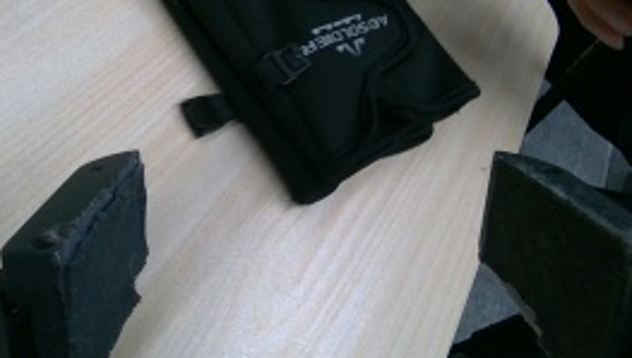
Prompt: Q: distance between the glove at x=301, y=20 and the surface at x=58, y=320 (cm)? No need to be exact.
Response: 16

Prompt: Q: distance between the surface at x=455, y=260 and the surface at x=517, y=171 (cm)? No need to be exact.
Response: 14

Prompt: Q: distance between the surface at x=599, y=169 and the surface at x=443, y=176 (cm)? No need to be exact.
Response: 150

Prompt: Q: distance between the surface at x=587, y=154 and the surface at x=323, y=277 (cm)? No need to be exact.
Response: 155

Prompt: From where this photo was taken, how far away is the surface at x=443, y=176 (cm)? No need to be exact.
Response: 24

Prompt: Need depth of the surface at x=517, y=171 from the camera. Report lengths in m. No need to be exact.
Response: 0.09

